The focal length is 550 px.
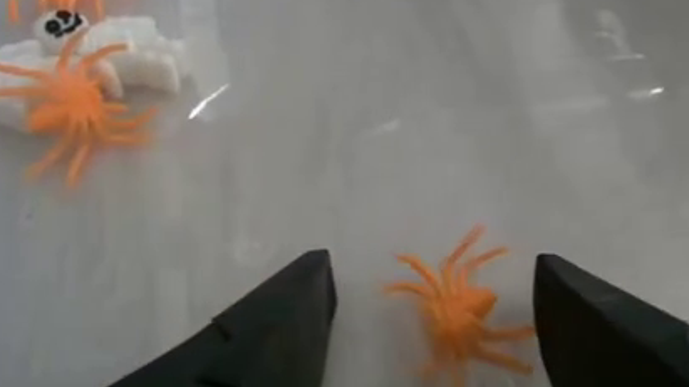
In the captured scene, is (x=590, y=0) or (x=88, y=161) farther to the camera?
(x=590, y=0)

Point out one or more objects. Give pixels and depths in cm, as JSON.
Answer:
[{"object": "orange spider", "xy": [455, 302], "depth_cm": 10.7}]

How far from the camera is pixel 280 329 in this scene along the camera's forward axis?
75 millimetres

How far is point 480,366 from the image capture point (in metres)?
0.10

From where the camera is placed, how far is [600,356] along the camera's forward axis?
0.255 feet

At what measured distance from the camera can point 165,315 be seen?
0.348 ft

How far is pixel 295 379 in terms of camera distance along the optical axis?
0.266 feet

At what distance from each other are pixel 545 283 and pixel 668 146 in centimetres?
5.9

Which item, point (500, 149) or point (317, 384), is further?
point (500, 149)

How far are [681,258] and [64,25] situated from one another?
0.15 metres

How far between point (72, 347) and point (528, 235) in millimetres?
91

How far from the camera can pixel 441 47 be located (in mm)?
140

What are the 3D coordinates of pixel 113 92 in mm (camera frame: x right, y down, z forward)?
(-52, -23, 127)

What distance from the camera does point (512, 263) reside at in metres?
0.11

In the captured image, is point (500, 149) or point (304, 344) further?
point (500, 149)

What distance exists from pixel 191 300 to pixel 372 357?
36 mm

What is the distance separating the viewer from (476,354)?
4.05 inches

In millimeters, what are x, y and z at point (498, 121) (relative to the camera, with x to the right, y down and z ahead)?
(37, -17, 128)
